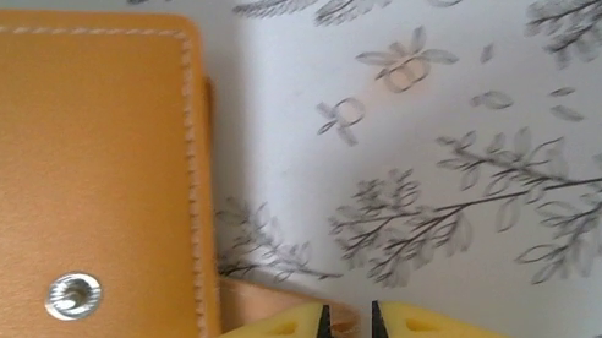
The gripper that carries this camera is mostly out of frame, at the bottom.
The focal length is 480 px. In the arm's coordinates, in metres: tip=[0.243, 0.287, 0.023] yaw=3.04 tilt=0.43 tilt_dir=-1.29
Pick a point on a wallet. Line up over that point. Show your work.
Wallet: pixel (86, 282)
Spot straight below the gripper: (352, 323)
Gap right in the image: about -0.047 m
Gap up in the image: about 0.010 m
Image right, in the arm's axes = (cos(yaw), sin(yaw)) = (cos(3.04), sin(3.04)) = (-0.995, 0.101)
Image up, in the arm's axes = (-sin(yaw), cos(yaw)) = (-0.101, -0.995)
Move = gap right * image right + gap up * image up = -0.047 * (-0.995, 0.101) + 0.010 * (-0.101, -0.995) = (0.046, -0.015) m
New position = tip + move = (0.243, 0.287) + (0.046, -0.015) = (0.289, 0.272) m
Distance to move = sqrt(0.046^2 + (-0.015)^2) = 0.048 m
Lined up to begin with (within 0.02 m)? 0.048 >= 0.02, so no
